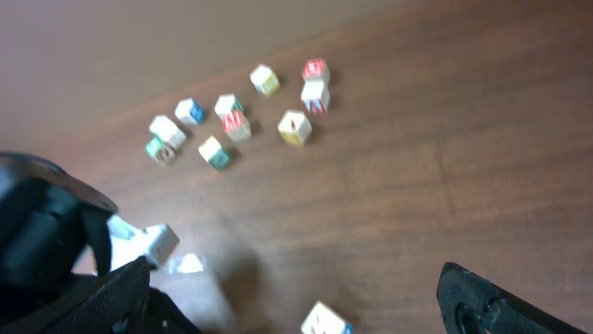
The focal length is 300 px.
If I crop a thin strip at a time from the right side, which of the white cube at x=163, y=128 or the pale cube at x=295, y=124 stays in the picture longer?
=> The white cube
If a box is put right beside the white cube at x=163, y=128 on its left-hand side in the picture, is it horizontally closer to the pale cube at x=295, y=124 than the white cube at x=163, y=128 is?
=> No
